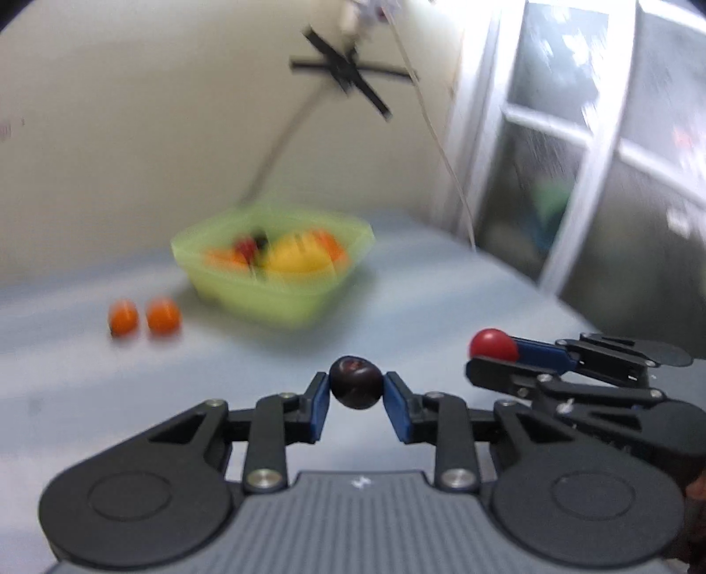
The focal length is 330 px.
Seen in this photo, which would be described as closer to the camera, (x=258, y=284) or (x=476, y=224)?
(x=258, y=284)

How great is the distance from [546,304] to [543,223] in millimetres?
214

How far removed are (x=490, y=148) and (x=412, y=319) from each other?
43.1 centimetres

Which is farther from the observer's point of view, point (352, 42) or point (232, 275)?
point (352, 42)

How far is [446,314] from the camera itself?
325 mm

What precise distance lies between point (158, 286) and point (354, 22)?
0.412 meters

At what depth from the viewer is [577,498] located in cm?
4.6

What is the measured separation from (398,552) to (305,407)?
0.069m

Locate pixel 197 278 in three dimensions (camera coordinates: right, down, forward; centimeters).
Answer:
(-15.1, -2.5, 27.9)

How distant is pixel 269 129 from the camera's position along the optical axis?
39.3 centimetres

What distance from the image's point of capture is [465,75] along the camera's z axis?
19.01 inches

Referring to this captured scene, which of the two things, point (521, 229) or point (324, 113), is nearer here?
point (324, 113)

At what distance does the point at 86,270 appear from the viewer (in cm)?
30.9

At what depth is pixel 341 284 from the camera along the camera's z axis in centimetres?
33.5

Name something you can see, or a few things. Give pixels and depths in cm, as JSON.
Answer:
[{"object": "dark plum", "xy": [356, 383], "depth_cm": 13.9}, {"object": "green basket", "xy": [283, 304], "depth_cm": 26.2}]

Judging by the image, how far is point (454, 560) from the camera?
0.038m

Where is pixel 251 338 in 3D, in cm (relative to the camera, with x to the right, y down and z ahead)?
(-8.9, 2.7, 25.6)

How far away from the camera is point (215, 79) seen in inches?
12.22
